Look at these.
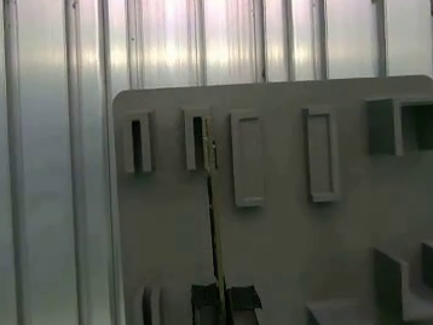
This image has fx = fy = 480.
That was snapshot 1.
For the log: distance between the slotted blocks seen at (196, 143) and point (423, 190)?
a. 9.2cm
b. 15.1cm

b

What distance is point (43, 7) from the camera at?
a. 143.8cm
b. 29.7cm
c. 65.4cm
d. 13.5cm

b

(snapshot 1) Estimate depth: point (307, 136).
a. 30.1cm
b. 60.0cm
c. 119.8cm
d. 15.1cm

a

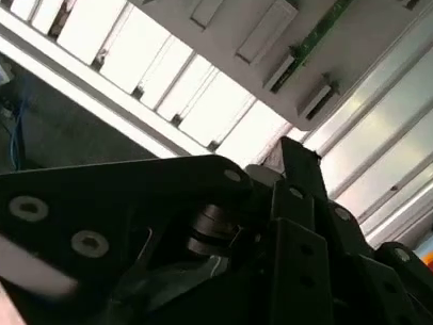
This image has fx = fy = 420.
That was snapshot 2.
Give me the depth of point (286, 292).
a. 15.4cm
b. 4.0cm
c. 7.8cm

c

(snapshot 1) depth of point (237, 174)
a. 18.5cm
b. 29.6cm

b

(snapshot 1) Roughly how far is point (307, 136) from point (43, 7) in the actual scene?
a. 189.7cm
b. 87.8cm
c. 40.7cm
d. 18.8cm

d

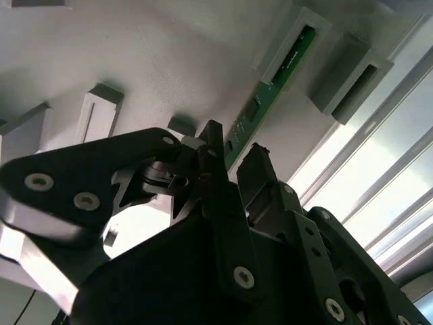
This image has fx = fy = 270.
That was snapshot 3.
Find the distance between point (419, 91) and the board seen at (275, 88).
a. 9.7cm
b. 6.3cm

a

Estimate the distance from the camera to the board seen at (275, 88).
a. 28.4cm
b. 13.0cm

b

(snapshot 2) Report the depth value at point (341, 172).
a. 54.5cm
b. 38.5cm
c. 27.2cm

b

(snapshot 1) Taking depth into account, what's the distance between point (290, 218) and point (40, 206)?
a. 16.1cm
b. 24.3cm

a

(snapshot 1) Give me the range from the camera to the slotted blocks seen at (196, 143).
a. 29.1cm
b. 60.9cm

a

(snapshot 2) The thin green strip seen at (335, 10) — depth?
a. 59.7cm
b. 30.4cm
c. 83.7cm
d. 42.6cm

b

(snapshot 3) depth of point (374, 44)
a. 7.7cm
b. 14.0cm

b

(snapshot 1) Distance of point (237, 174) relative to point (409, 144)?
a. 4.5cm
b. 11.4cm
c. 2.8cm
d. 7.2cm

b

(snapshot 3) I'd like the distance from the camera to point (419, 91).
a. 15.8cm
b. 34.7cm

a

